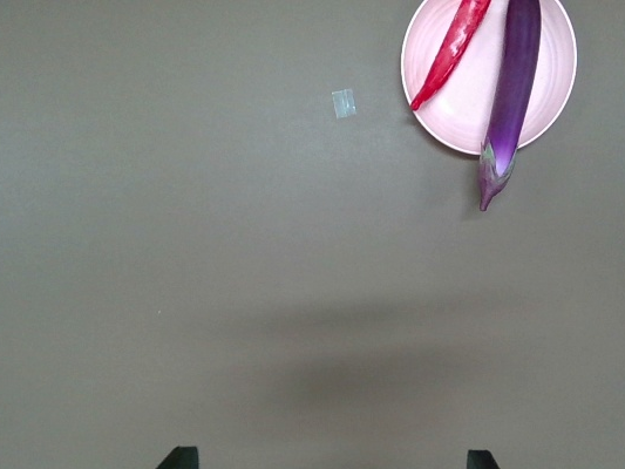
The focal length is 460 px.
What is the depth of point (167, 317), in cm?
58.3
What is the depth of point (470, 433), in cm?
61.1
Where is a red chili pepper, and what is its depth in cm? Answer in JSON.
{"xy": [447, 61], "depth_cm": 50.2}
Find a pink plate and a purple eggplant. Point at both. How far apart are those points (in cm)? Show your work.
Pink plate: pixel (455, 116), depth: about 53.4 cm
Purple eggplant: pixel (507, 106), depth: about 48.9 cm
Gap in the image plane: about 4.7 cm
Depth gap = 53.4 - 48.9 = 4.5 cm
Straight-line distance = sqrt(gap in the image plane^2 + depth gap^2) = sqrt(4.7^2 + 4.5^2) = 6.5 cm
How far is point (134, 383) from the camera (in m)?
0.599
